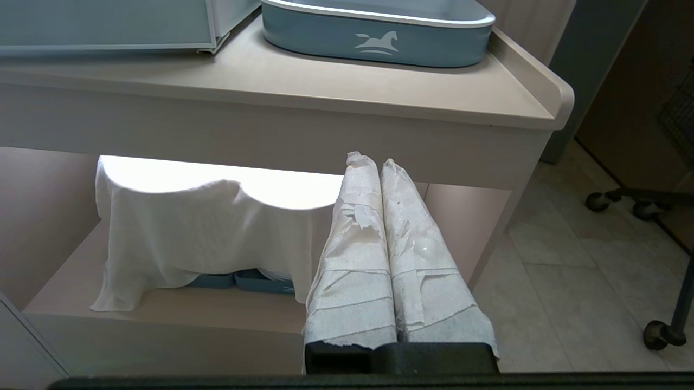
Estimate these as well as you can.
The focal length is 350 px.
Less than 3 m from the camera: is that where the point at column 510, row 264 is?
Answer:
Yep
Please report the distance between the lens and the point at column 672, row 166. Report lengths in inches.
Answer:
Close to 64.1 in.
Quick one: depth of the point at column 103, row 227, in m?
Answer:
It's about 0.849 m away.
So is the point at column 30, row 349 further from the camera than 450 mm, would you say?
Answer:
Yep
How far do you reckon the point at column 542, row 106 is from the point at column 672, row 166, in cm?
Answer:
Just about 180.9 cm.
